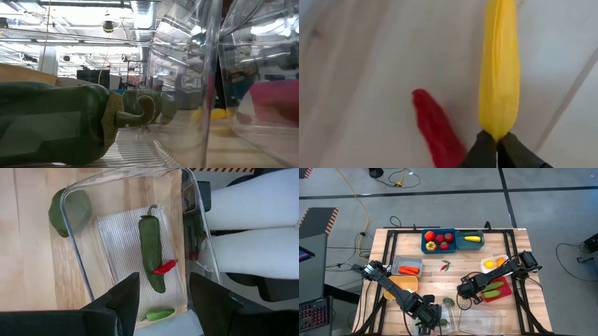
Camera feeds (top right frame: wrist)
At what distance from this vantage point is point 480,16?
4.37 inches

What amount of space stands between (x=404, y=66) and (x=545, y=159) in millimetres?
85

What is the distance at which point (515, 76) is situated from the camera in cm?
9.8

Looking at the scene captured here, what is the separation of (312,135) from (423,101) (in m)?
0.06

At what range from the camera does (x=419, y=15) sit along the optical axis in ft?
0.37

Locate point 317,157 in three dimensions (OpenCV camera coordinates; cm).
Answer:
(-6.7, 3.8, 12.7)

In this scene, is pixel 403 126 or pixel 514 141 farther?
pixel 403 126

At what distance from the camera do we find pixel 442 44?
11.4 cm

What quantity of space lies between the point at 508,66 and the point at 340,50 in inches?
3.06

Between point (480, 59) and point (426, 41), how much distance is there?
0.03 metres

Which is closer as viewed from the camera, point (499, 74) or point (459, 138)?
point (499, 74)

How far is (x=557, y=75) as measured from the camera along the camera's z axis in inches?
4.38

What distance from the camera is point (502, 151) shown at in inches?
3.26

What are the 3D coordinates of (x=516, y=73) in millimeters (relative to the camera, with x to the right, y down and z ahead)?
(29, -4, 99)

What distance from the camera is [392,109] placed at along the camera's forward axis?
0.12 meters

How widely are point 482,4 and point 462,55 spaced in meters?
0.03

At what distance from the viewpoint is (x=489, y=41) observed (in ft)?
0.32

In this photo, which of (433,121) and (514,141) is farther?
(433,121)

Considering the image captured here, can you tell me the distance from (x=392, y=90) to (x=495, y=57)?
0.05 meters

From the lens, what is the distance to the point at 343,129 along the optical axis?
0.406ft

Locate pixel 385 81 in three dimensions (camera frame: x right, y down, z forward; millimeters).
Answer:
(-29, -1, 119)
